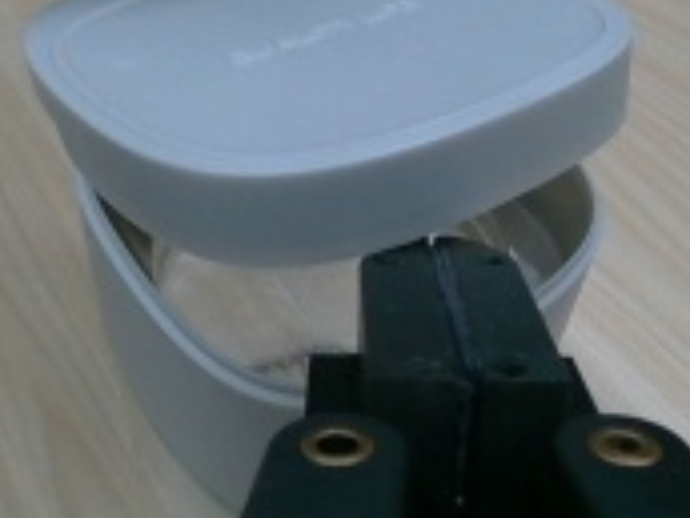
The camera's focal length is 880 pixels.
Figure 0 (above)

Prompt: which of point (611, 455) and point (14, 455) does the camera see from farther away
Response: Point (14, 455) lies farther out.

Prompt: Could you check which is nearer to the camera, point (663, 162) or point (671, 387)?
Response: Point (671, 387) is closer to the camera.

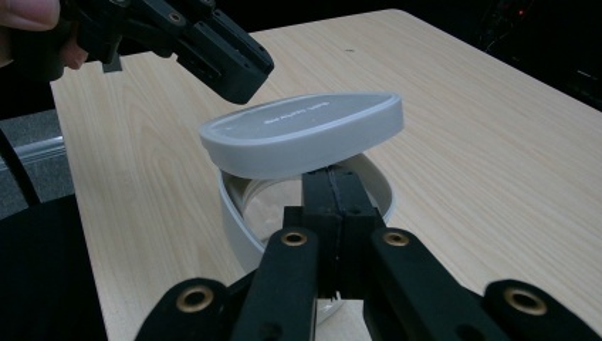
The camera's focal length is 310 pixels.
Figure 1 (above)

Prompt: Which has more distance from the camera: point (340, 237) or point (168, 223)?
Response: Point (168, 223), I'd say.

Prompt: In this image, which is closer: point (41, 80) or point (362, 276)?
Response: Going with point (362, 276).

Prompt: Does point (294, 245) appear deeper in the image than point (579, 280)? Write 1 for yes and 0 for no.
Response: 0

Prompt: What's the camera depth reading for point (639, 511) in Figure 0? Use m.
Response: Somewhere near 0.062 metres.

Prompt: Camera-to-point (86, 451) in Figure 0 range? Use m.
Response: Looks like 0.216 metres.

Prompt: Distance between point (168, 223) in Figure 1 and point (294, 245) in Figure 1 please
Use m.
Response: About 0.199 metres, straight-line.

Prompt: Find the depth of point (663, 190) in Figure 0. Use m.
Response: Its depth is about 0.291 metres.

